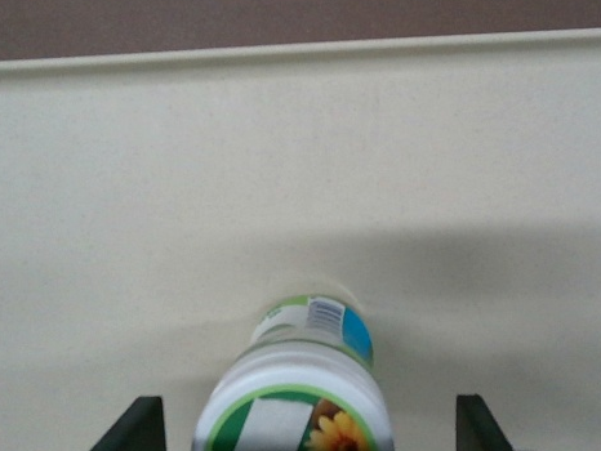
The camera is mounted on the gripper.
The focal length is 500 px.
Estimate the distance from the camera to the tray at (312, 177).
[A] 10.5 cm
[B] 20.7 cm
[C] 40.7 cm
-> [B]
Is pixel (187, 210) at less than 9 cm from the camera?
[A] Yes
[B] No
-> [B]
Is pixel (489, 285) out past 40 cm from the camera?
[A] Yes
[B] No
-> [B]
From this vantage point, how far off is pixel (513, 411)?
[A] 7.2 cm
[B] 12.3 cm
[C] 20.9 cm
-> [C]
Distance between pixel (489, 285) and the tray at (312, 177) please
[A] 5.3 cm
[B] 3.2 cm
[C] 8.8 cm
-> [C]
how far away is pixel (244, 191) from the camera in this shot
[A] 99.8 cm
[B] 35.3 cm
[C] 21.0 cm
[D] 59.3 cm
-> [C]
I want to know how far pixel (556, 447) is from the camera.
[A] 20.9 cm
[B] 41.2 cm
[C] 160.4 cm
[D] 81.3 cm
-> [A]
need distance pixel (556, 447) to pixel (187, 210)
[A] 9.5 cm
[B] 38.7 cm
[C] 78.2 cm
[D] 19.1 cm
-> [D]
